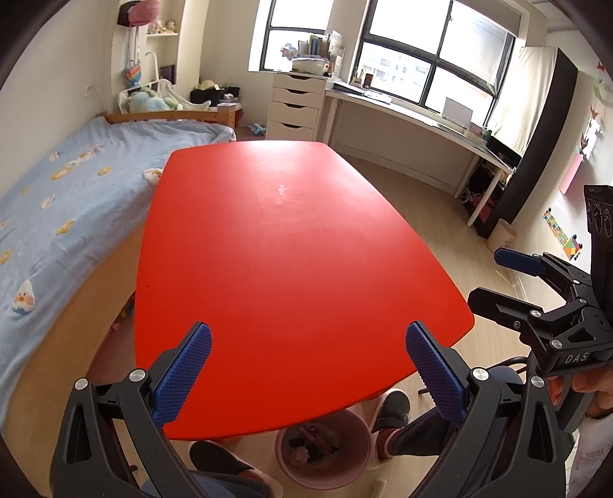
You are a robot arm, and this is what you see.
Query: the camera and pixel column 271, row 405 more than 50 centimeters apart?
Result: No
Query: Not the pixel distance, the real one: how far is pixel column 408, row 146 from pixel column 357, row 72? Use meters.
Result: Around 0.791 meters, point to point.
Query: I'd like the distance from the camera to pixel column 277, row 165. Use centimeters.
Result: Roughly 56.7 centimeters from the viewpoint.
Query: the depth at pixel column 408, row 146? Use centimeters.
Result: It's roughly 174.2 centimeters from the lens.
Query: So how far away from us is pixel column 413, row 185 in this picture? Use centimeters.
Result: Roughly 179.0 centimeters from the viewpoint.
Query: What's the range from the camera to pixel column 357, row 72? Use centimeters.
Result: Roughly 150.7 centimeters.
